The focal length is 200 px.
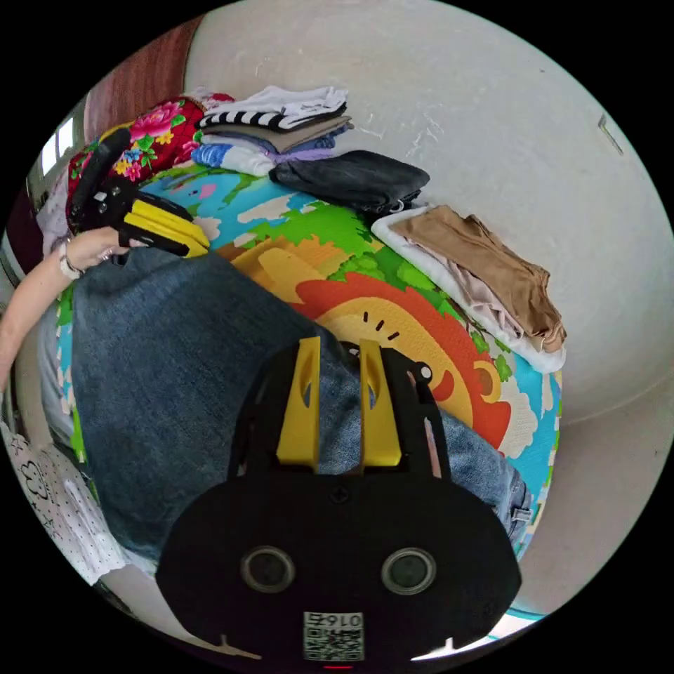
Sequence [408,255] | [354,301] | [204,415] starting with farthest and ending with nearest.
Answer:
[408,255]
[354,301]
[204,415]

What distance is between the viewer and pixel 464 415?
27.1cm

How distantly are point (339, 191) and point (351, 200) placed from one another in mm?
37

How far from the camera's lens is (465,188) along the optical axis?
0.483 metres

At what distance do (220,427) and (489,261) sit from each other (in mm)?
588

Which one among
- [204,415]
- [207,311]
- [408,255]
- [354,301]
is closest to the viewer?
[204,415]

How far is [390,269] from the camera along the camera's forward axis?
386 mm

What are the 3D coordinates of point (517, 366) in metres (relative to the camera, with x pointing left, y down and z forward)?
(-0.410, 0.050, 0.348)

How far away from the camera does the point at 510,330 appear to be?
326 millimetres

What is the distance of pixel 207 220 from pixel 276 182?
258mm

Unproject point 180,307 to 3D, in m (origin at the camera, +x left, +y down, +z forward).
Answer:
(0.218, -0.050, 0.217)

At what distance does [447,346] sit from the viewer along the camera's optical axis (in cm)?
32.8

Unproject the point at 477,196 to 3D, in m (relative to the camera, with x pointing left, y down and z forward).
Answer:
(-0.483, -0.521, 0.477)

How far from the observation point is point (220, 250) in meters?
0.329

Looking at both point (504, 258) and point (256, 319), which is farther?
point (504, 258)

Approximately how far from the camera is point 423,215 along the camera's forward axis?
0.447 meters

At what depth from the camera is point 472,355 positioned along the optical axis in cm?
33.1

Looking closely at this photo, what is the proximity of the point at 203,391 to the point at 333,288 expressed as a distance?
0.252 meters

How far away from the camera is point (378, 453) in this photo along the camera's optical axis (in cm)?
6.0

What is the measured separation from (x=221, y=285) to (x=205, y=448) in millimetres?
213

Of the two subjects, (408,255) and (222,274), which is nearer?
(222,274)

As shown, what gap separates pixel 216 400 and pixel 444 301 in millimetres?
435

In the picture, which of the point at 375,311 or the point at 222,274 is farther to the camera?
the point at 375,311
